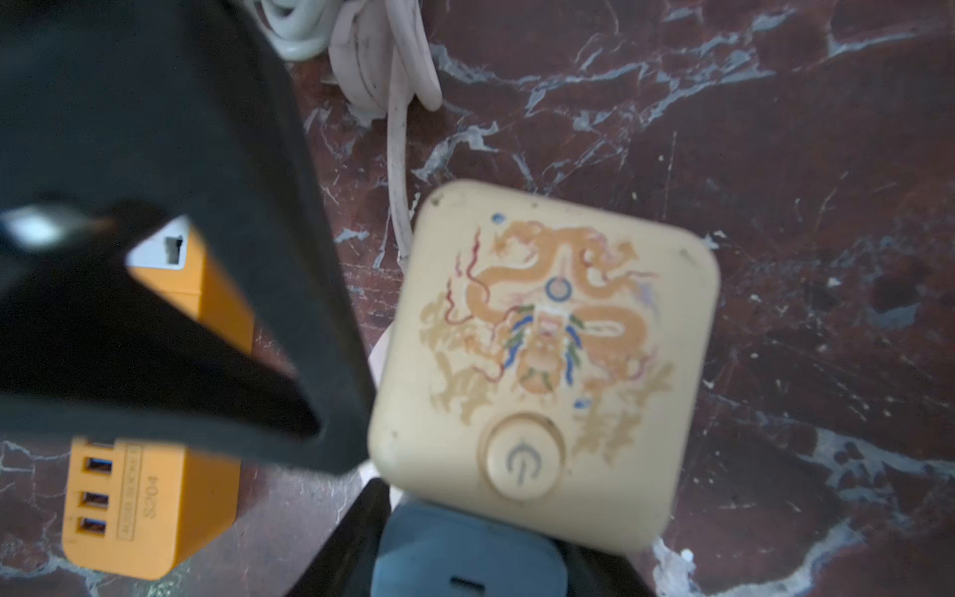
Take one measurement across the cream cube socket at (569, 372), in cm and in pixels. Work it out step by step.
Actual size ≈ 5.6 cm
Opposite edges: (391, 331), (694, 402)
Size in pixels = sqrt((694 - 391)^2 + (402 - 331)^2) = 311 px
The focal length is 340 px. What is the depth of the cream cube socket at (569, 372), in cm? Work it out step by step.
Depth = focal length * actual size / size in pixels = 340 * 5.6 / 311 = 6.1 cm
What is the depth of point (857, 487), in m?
0.133
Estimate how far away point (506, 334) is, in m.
0.060
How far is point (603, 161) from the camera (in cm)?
14.6
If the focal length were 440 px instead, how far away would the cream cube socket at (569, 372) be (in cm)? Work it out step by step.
Depth = focal length * actual size / size in pixels = 440 * 5.6 / 311 = 7.9 cm
